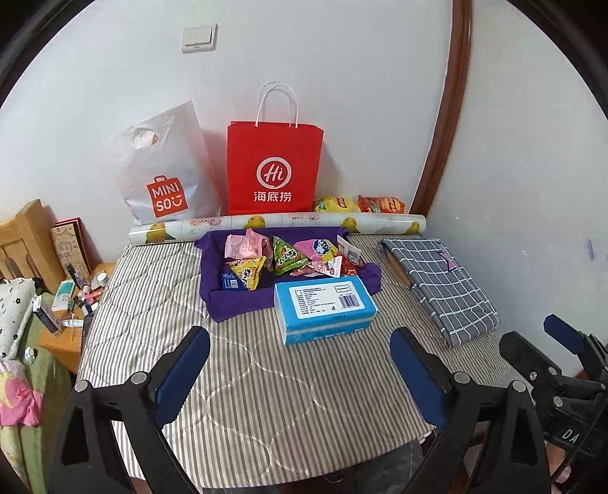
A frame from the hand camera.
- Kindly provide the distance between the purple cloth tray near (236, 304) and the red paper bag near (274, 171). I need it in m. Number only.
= 0.327
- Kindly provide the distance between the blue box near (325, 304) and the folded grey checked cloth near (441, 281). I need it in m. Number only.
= 0.340
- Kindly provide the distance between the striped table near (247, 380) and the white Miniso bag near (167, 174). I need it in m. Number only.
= 0.444
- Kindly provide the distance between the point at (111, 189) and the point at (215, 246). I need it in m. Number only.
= 0.439
